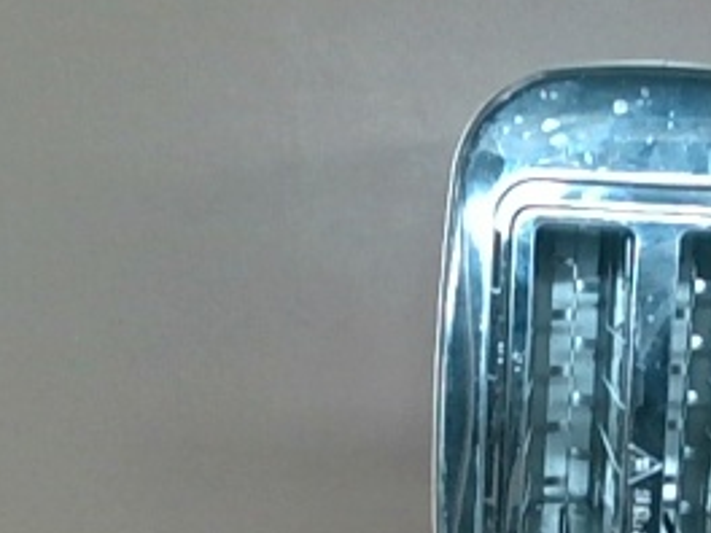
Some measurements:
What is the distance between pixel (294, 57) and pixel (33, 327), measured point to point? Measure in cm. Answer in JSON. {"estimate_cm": 20.0}
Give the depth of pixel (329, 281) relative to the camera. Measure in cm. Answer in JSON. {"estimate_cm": 56.5}
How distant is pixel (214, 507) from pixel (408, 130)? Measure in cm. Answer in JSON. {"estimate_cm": 22.7}
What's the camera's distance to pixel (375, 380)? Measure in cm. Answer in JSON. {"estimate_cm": 56.1}
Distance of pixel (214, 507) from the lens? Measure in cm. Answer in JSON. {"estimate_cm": 57.7}
